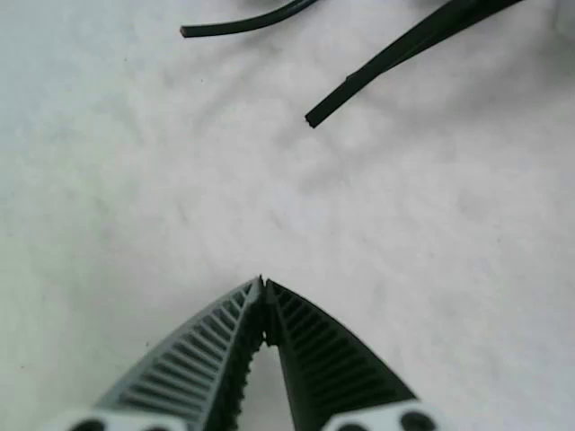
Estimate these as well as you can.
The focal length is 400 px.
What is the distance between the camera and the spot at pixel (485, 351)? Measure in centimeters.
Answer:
About 12.4 cm
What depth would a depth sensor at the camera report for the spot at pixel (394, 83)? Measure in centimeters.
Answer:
About 14.4 cm
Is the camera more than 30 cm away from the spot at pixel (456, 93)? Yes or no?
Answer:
No
